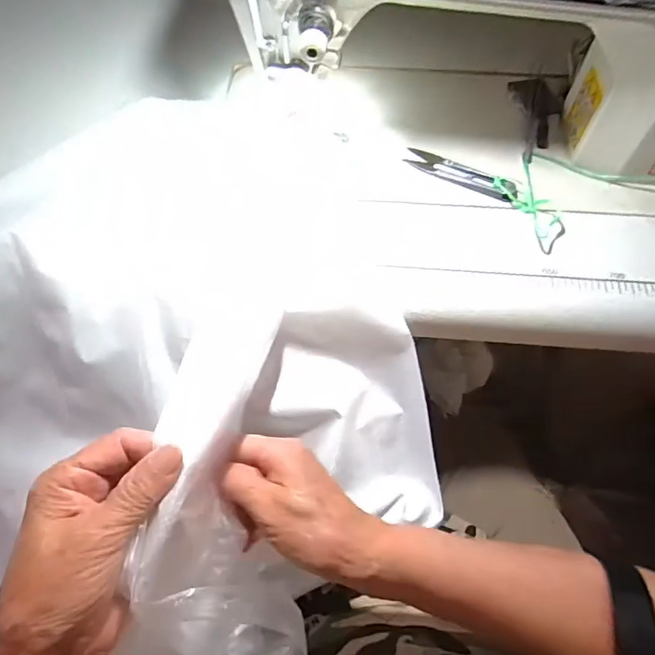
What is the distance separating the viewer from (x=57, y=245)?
36.1cm

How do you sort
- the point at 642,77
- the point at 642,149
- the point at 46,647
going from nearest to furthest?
the point at 46,647, the point at 642,77, the point at 642,149

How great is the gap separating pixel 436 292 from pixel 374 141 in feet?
0.544

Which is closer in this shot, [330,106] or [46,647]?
[46,647]

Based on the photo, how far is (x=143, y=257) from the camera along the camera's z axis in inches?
14.02

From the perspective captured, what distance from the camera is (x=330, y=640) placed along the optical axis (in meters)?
0.342

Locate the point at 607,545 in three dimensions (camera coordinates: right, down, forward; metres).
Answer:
(0.443, 0.345, 0.778)

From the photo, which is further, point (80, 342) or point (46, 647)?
point (80, 342)

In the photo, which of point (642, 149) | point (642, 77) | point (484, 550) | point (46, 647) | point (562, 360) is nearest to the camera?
point (46, 647)

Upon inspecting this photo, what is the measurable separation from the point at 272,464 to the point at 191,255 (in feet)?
0.530

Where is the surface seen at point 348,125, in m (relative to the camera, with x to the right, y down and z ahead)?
(0.020, -0.190, 0.462)

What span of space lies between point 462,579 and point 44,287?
34.7 centimetres

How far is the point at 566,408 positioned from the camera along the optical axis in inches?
36.03

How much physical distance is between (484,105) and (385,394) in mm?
293

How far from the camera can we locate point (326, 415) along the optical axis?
1.258 feet

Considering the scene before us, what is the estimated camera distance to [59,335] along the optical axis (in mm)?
372

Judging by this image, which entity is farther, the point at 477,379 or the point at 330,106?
the point at 477,379

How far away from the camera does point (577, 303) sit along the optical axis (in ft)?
1.202

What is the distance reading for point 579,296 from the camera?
367mm

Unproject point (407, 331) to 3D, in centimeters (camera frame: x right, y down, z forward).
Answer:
(6.1, 0.3, 37.4)

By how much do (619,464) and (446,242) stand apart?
2.389ft

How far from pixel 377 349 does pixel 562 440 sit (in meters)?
0.692

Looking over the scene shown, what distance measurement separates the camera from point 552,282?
1.219 feet
